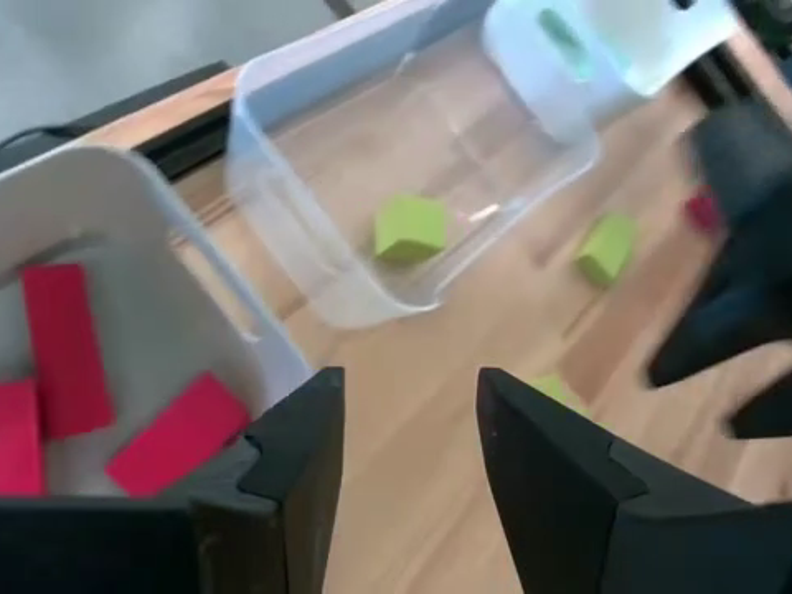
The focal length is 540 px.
To keep the yellow-green block at (604,254) in view, which half of the photo should you cover, the left or right? -> Left
Is the strip of image to the left of the white bin at (83,207) narrower than the strip to its right? -> Yes
